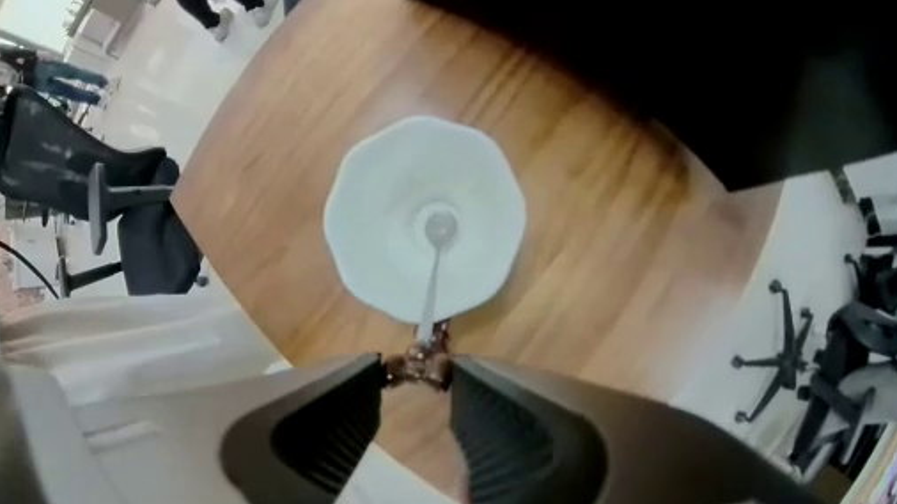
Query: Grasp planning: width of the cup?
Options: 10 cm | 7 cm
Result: 10 cm
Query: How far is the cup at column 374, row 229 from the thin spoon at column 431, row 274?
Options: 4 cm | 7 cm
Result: 4 cm
